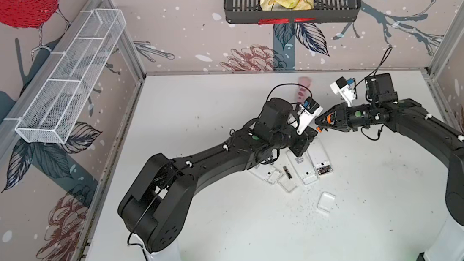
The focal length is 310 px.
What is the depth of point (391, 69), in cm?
127.9
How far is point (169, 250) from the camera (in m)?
0.560
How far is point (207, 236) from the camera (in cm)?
84.5
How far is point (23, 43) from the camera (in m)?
0.705
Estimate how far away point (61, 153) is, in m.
0.832
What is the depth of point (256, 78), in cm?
126.5
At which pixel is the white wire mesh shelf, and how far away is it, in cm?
(51, 112), 72.0 cm
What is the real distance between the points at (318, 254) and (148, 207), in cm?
54.6
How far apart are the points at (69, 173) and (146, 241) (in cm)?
54.2
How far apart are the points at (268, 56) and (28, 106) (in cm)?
78.9
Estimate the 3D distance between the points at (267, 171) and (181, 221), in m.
0.472
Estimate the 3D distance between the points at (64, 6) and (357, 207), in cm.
99.8
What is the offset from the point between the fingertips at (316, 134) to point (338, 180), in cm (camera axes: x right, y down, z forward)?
7.6, 15.1, 7.1
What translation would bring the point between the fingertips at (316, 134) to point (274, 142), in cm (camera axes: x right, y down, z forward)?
-12.1, 0.3, -13.9
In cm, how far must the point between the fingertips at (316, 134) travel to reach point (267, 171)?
20.5
